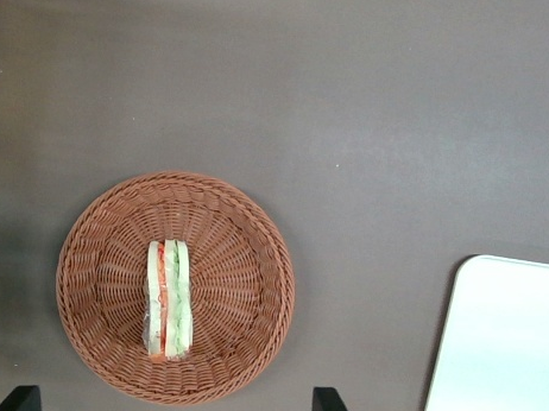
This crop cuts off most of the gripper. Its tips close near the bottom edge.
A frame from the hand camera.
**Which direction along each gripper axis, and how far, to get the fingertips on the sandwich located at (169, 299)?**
Left by 3.8 centimetres, then down by 7.1 centimetres, then forward by 36.6 centimetres

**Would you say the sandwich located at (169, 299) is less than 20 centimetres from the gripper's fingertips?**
No

